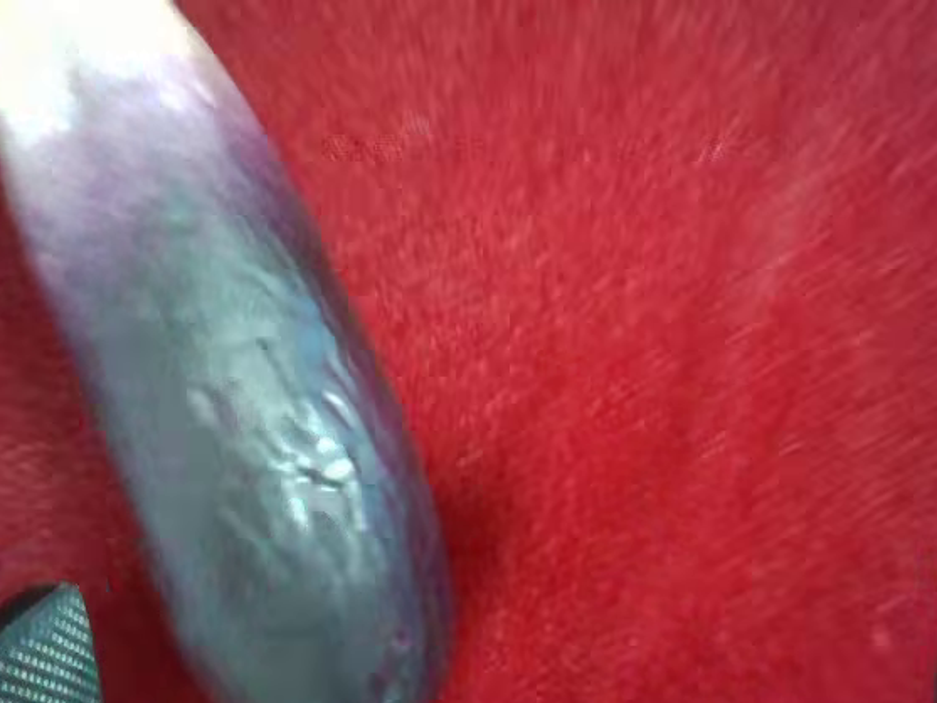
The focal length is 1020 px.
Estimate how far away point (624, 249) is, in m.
0.182
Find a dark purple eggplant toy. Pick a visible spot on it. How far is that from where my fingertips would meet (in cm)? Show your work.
Where the fingertips would meet: pixel (519, 644), depth ≈ 12.0 cm
Dark purple eggplant toy: pixel (266, 507), depth ≈ 13.6 cm
Ahead = object depth − fingertip depth = 13.6 − 12.0 = 1.6 cm
Right of the fingertips ≈ -3.3 cm
Down from the fingertips ≈ -1.5 cm
Total distance = √(ahead² + right² + down²) = √(1.6² + (-3.3)² + (-1.5)²) = 4.0 cm
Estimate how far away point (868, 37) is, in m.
0.181
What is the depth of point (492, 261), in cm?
18.0
